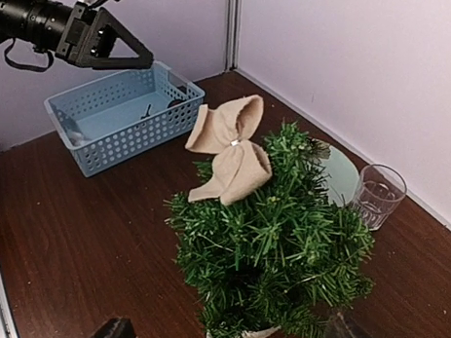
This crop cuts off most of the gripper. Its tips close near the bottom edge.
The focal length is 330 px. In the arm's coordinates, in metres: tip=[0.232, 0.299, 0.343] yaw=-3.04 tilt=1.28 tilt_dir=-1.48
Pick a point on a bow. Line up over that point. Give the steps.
Bow: pixel (223, 130)
Going straight down, the gripper lands: below the picture
Error right in the picture ~ 0.000 m
Error up in the picture ~ 0.185 m
Picture right, in the arm's axes = (cos(yaw), sin(yaw)) = (cos(-3.04), sin(-3.04)) = (-0.995, -0.101)
Picture up, in the arm's axes = (-sin(yaw), cos(yaw)) = (0.101, -0.995)
Move = error right * picture right + error up * picture up = 0.000 * (-0.995, -0.101) + 0.185 * (0.101, -0.995) = (0.019, -0.184) m
Goal = tip + move = (0.232, 0.299) + (0.019, -0.184) = (0.251, 0.115) m
Length of the move = sqrt(0.019**2 + (-0.184)**2) = 0.185 m
Lined up to begin with (within 0.02 m)? 0.185 >= 0.02, so no
